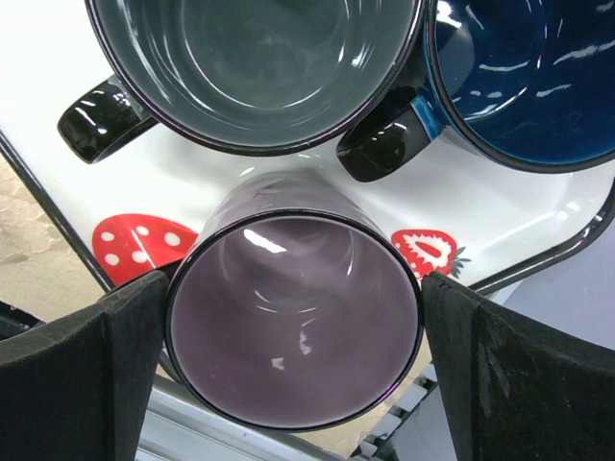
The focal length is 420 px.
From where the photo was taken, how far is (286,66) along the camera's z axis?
0.624 ft

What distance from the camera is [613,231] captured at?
24.9 centimetres

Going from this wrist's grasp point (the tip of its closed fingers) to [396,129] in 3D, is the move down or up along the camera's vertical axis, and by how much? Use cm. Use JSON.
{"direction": "up", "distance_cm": 5.0}

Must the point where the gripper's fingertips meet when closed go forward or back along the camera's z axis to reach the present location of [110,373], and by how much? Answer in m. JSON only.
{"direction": "back", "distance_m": 0.049}

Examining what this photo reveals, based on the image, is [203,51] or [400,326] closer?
[400,326]

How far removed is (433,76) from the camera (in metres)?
0.121

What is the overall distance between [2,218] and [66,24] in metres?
0.104

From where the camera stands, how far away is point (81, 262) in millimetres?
223

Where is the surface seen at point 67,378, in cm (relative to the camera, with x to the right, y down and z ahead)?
(-4.8, 3.0, 8.2)

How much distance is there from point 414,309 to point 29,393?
0.352 feet

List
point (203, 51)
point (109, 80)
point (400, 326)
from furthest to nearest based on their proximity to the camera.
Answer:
point (203, 51) > point (400, 326) > point (109, 80)

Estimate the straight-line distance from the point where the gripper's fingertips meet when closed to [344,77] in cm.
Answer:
9.6

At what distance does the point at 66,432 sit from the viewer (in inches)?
3.20

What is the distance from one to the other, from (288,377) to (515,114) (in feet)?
0.482

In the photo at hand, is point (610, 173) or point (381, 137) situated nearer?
point (381, 137)

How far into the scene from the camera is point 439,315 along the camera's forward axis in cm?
13.0

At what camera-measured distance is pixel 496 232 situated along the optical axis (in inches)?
9.02

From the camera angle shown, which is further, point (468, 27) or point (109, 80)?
point (468, 27)

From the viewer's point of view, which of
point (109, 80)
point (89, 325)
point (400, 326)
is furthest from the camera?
point (400, 326)

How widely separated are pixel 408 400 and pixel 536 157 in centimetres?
21.5

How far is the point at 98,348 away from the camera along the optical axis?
94 mm

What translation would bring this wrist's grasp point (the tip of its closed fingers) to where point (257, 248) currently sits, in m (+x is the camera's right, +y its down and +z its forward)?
(-0.020, -0.009, 0.052)

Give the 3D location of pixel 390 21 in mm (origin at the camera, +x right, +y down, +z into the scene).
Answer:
(24, -61, 122)

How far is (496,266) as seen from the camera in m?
0.232

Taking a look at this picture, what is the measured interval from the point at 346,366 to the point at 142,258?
4.96 inches

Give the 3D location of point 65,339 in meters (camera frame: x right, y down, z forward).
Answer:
(-0.050, 0.023, 0.084)
